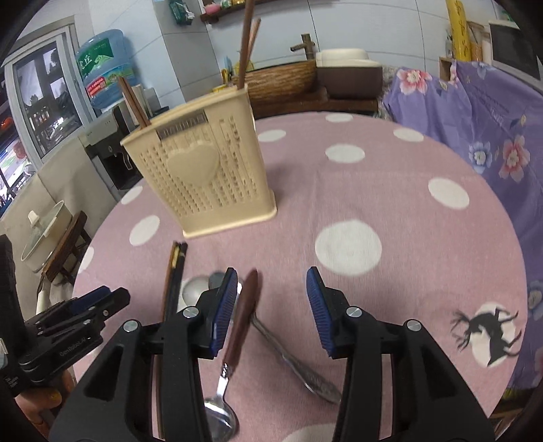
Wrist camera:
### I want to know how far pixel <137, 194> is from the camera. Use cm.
42.7 cm

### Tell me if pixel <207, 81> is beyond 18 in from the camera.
yes

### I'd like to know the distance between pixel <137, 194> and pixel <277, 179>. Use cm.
35.0 cm

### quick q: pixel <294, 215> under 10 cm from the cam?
no

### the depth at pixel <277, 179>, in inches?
12.7 in

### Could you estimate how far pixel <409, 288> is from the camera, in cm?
15.3 cm

